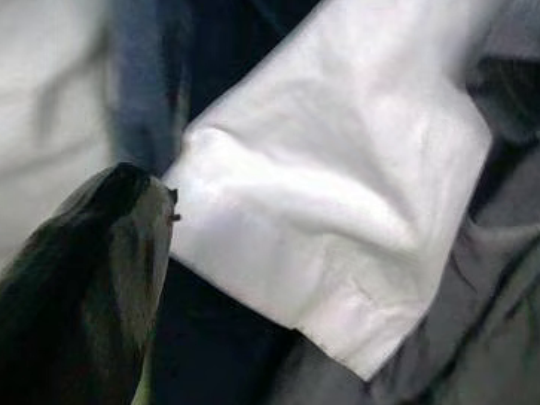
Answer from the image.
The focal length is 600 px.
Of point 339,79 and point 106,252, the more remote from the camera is point 339,79.
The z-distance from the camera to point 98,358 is 7.5 centimeters.
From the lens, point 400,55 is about 17.1 centimeters away.
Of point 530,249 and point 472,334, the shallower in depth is point 530,249.
